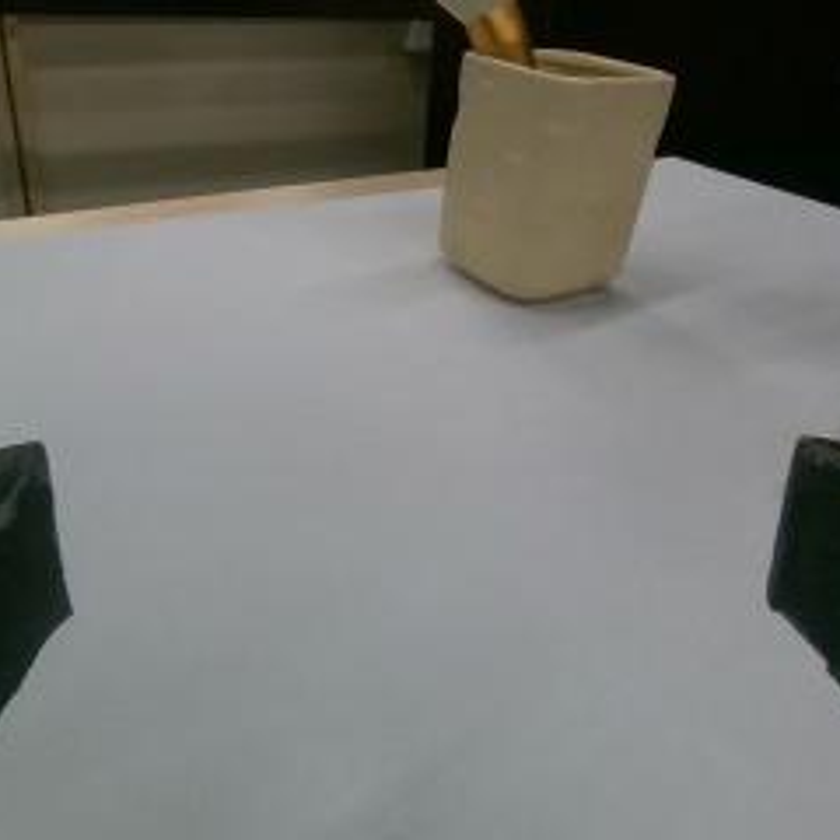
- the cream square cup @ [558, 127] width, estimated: 99 millimeters.
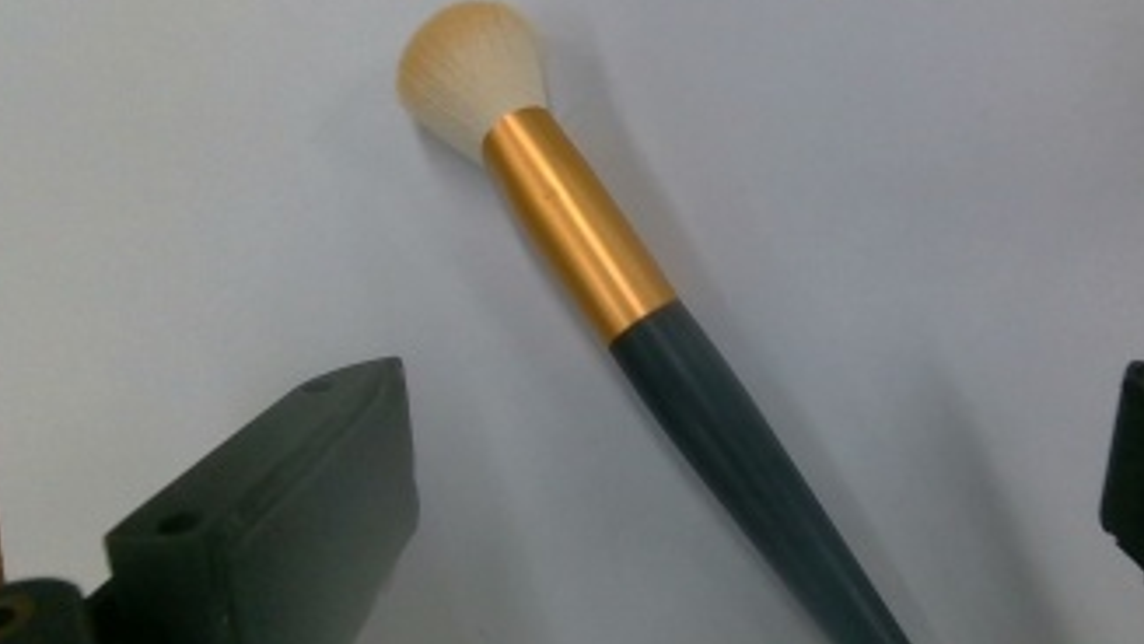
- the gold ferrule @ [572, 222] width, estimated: 16 millimeters.
